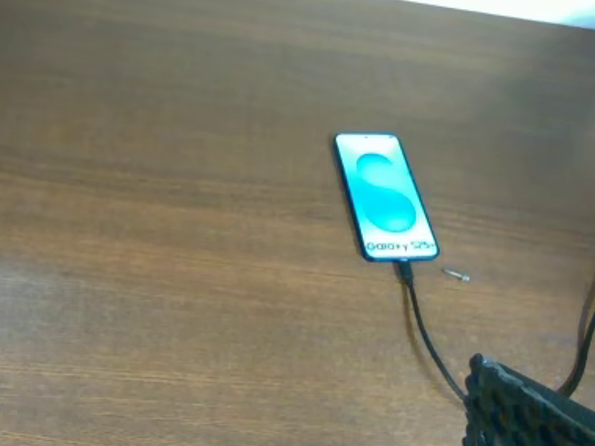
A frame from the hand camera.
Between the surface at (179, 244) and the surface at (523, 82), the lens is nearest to the surface at (179, 244).
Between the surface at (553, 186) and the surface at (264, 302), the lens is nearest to the surface at (264, 302).
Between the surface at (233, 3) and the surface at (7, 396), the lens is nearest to the surface at (7, 396).
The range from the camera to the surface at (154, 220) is 0.46 m.
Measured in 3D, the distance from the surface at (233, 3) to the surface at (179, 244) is 0.39 m.
